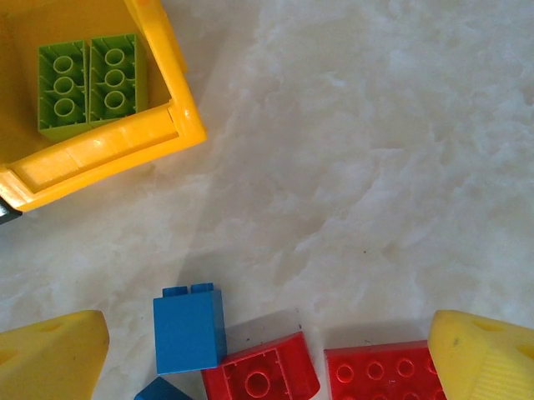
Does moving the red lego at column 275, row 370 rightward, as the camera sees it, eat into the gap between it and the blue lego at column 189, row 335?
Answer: no
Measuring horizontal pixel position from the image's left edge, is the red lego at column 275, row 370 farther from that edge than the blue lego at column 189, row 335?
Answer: yes
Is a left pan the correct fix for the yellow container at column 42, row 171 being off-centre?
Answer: yes
